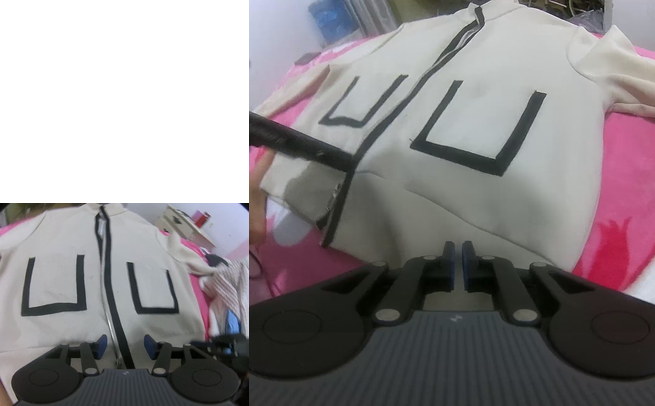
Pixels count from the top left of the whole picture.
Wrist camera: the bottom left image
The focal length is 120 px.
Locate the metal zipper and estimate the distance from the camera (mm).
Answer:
[101, 278], 213 mm

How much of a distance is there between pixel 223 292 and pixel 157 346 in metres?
0.330

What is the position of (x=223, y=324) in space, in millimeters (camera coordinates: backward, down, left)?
(-260, 48, -306)

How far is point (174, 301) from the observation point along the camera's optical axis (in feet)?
0.843

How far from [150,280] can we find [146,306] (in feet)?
0.221

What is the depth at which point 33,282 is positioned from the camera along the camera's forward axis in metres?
0.159

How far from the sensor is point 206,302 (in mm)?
331

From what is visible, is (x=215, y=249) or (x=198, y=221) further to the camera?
(x=215, y=249)

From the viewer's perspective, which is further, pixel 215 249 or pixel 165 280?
pixel 215 249

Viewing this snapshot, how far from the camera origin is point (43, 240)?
189 millimetres

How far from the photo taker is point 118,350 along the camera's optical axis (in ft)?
0.564

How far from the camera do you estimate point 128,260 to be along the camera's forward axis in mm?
252

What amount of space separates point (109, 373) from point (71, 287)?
0.169m

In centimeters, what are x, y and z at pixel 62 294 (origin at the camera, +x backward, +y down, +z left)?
(-17.4, -2.5, 10.3)

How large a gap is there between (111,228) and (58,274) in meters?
0.208

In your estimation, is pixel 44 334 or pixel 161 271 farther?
pixel 161 271

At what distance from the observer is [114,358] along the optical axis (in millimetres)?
165

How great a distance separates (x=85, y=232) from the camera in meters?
0.240
